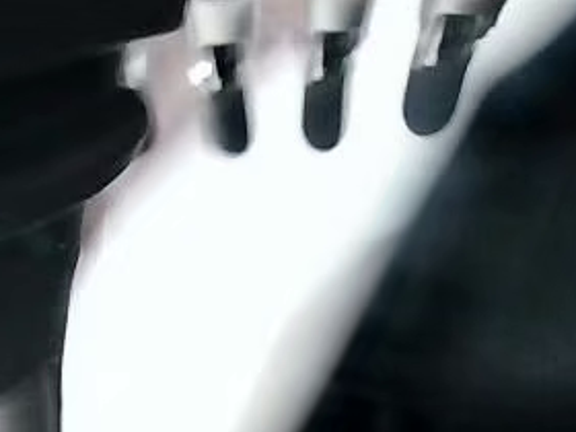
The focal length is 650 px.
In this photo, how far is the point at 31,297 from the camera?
2.66 inches

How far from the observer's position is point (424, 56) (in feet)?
0.499

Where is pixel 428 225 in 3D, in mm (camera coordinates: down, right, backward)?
(5, 56, -269)

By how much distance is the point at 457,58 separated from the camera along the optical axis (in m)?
0.150

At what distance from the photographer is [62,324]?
0.240ft

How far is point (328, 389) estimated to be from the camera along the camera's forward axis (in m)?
0.256

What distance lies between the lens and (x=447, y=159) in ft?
0.917

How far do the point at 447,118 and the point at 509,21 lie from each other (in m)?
0.147

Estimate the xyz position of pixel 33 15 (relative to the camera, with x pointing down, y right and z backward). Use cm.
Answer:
(-1.7, -2.2, -5.6)

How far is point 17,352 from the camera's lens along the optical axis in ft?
0.226

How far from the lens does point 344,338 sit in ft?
0.866

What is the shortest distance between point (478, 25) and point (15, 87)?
10.8 centimetres

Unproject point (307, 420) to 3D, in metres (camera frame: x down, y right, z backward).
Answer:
(0.082, 0.008, -0.252)

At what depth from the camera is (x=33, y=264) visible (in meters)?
0.066
